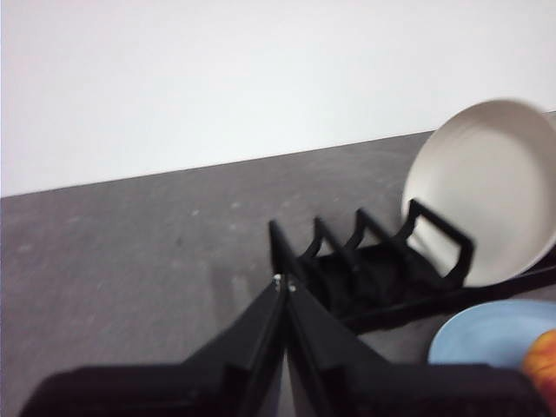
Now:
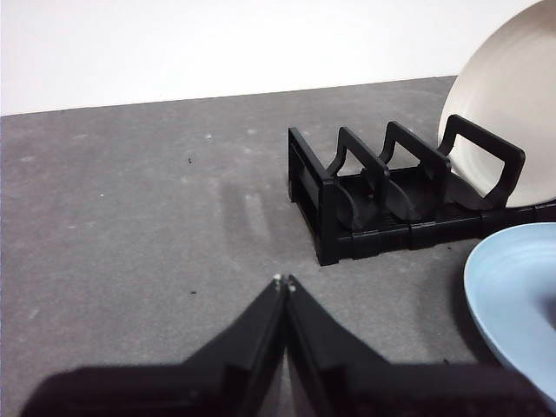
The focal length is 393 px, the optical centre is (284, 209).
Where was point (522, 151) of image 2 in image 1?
[475, 238]
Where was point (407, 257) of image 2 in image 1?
[381, 338]
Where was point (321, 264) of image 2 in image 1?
hidden
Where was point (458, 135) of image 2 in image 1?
[420, 215]
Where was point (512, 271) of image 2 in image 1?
[472, 348]
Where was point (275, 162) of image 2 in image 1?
[259, 239]
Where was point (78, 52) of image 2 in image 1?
[69, 136]
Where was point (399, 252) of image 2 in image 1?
[373, 333]
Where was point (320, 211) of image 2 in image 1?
hidden
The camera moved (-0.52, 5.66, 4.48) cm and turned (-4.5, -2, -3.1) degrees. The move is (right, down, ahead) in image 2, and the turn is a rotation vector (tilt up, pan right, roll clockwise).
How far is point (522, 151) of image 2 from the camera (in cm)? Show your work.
In image 1: (475, 238)
Lens distortion: small
Corrected for the turn = (475, 238) rotated by (4.5, 2, 3.1) degrees = (490, 218)
Parallax in y = 218 - 151 = 67 px
Pixels from centre = 218 - 209 = 9 px
Depth = (focal length × move down - pixels from centre × move ahead) / parallax = (393 × 5.66 - 9 × 4.48) / 67 = (2224.38 - 40.32) / 67 = 2184.06 / 67 = 32.6 cm
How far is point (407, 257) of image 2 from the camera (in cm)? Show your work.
In image 1: (381, 338)
Lens distortion: small
Corrected for the turn = (381, 338) rotated by (4.5, 2, 3.1) degrees = (387, 311)
Parallax in y = 311 - 257 = 54 px
Pixels from centre = 311 - 209 = 102 px
Depth = (focal length × move down - pixels from centre × move ahead) / parallax = (393 × 5.66 - 102 × 4.48) / 54 = (2224.38 - 456.96) / 54 = 1767.42 / 54 = 32.7 cm
